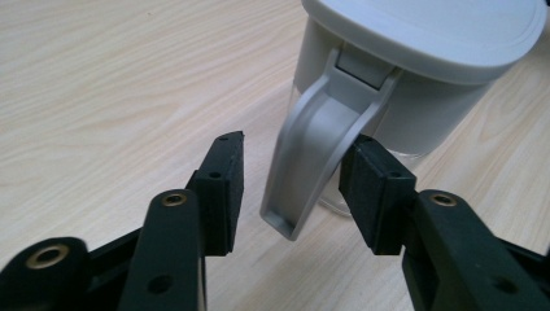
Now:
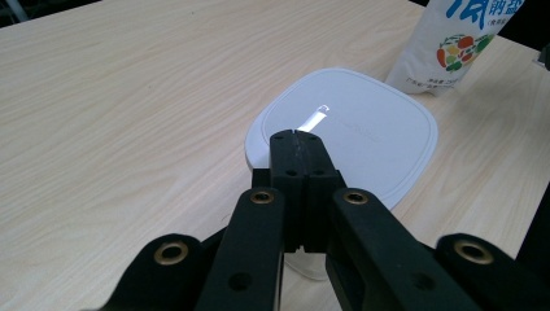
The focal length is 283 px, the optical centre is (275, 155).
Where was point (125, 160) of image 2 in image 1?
[118, 82]
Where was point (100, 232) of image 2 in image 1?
[86, 155]
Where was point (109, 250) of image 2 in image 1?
[97, 175]
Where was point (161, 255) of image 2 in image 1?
on the gripper
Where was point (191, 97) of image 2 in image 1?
[197, 27]
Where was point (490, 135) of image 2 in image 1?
[528, 87]
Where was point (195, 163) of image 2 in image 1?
[201, 91]
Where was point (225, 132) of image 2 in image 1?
[236, 63]
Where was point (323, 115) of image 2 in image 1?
out of view
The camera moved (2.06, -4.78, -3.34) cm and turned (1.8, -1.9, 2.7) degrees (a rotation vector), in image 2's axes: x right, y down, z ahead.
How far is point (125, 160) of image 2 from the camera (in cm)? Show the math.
In image 1: (118, 82)
Lens distortion: small
Without the rotation = (118, 82) rotated by (-1.8, 1.9, -2.7) degrees = (128, 100)
Parallax in y = 100 - 160 = -60 px
Pixels from centre = 100 - 155 = -55 px
Depth = (focal length * move down - pixels from centre * move ahead) / parallax = (283 * (-4.78) - (-55) * (-3.34)) / (-60) = (-1352.74 - 183.7) / (-60) = -1536.44 / (-60) = 25.6 cm
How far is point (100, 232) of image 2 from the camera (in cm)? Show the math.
In image 1: (86, 155)
Lens distortion: small
Without the rotation = (86, 155) rotated by (-1.8, 1.9, -2.7) degrees = (100, 172)
Parallax in y = 172 - 232 = -60 px
Pixels from centre = 172 - 155 = 17 px
Depth = (focal length * move down - pixels from centre * move ahead) / parallax = (283 * (-4.78) - 17 * (-3.34)) / (-60) = (-1352.74 - (-56.78)) / (-60) = -1295.96 / (-60) = 21.6 cm
